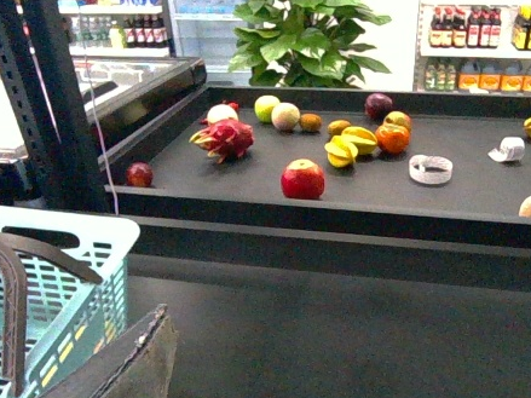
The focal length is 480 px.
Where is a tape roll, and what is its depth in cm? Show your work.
Location: (427, 169)
Edges: (408, 168), (452, 172)
Size in the image = √((452 - 408)² + (172 - 168)²) = 44 px
True size ≈ 10.0 cm
Distance = focal length · true size / size in the image = 480 · 10.0 / 44 = 109.1 cm
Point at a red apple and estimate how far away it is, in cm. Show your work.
Location: (304, 176)
Edges: (281, 179), (324, 179)
Size in the image = 324 - 281 = 43 px
True size ≈ 9.2 cm
Distance = focal length · true size / size in the image = 480 · 9.2 / 43 = 102.7 cm
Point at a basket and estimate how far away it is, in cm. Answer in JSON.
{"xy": [70, 317], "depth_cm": 45.9}
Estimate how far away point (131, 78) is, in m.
1.45
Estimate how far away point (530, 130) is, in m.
1.30
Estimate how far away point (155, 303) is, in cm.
77.1
